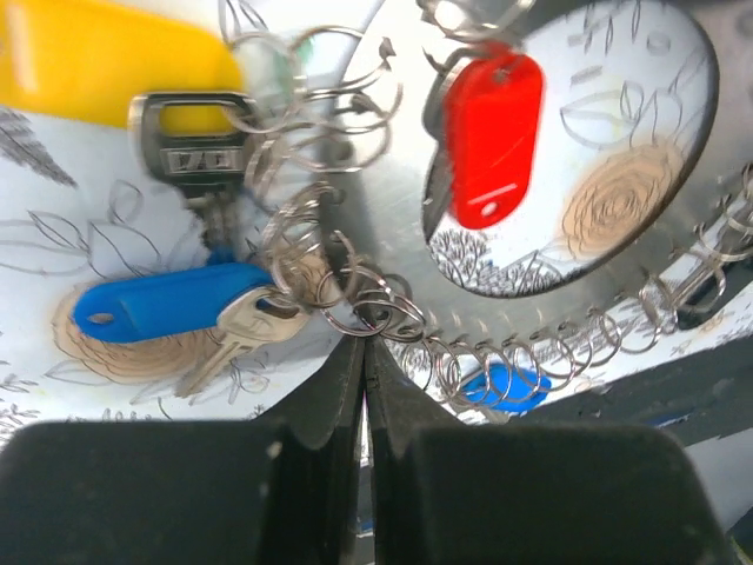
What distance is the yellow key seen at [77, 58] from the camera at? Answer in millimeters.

80

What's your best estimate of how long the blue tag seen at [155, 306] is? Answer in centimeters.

4.1

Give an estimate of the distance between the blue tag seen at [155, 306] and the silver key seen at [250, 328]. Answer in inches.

1.1

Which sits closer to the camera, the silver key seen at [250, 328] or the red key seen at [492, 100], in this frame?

red key

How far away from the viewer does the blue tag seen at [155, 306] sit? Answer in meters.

0.114

